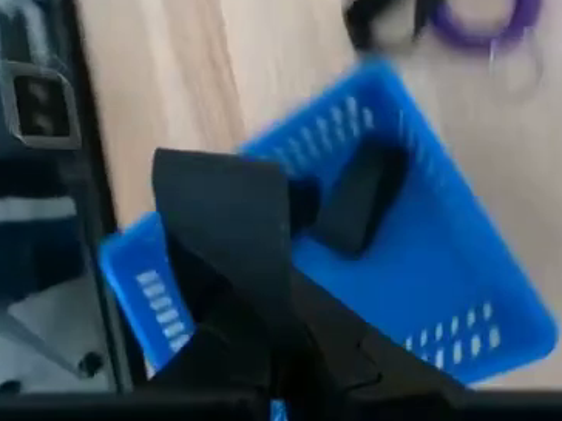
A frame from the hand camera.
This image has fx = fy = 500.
### Quick one: depth of the small black clip located at 362,199? Reply in plain English.
Roughly 21.9 centimetres from the viewpoint.

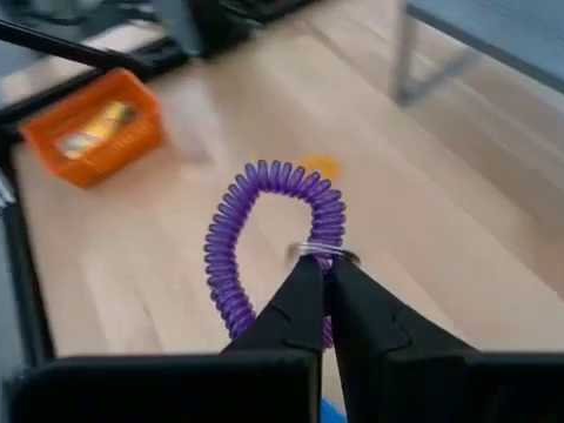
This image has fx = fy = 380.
### Quick one: depth of the point at 425,145? Reply in plain English.
Roughly 44.4 centimetres from the viewpoint.

